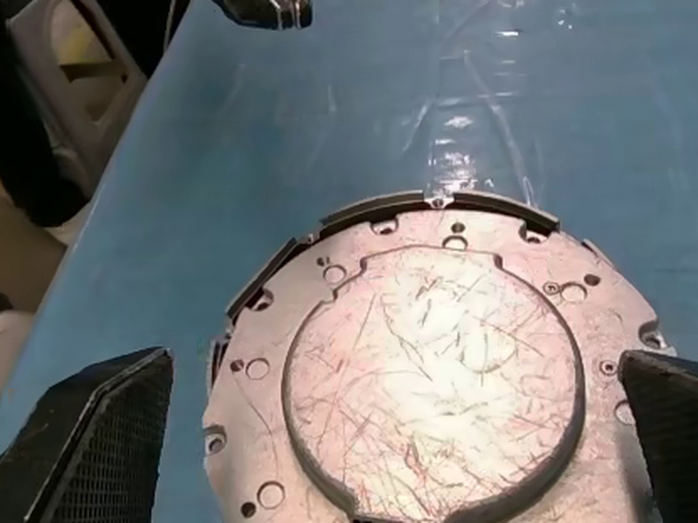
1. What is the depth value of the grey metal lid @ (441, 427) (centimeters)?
Somewhere near 11.0 cm.
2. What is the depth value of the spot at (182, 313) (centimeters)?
Somewhere near 20.8 cm.
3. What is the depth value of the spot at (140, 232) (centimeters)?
Somewhere near 23.8 cm.
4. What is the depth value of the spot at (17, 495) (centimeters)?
Somewhere near 6.0 cm.
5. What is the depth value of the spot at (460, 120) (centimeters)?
Somewhere near 25.1 cm.
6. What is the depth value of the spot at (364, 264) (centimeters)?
Somewhere near 12.8 cm.
